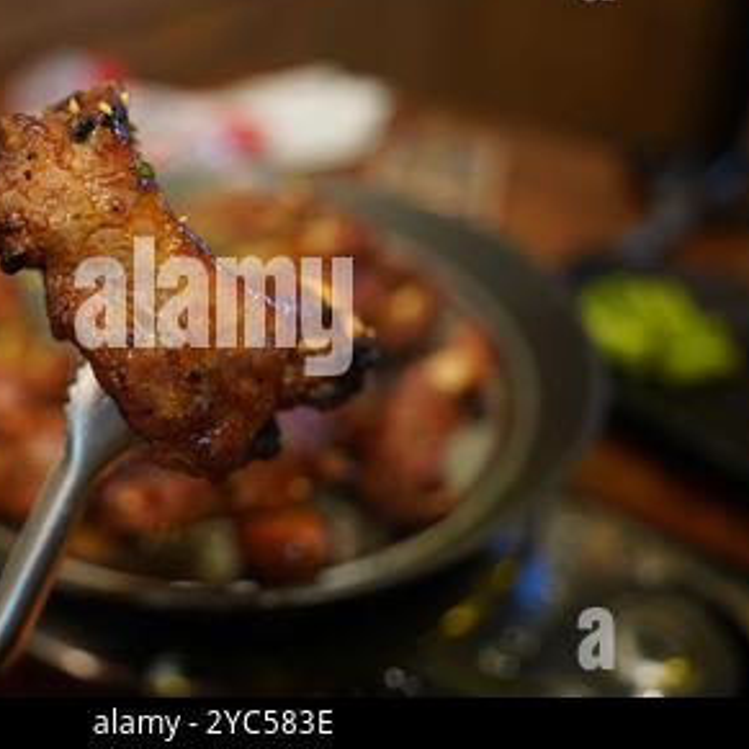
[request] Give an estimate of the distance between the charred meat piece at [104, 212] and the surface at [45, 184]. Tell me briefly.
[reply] Just about 0.6 inches.
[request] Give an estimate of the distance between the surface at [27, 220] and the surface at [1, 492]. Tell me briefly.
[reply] Just about 8.1 inches.
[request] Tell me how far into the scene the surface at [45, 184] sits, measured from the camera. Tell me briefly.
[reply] 16.2 inches.
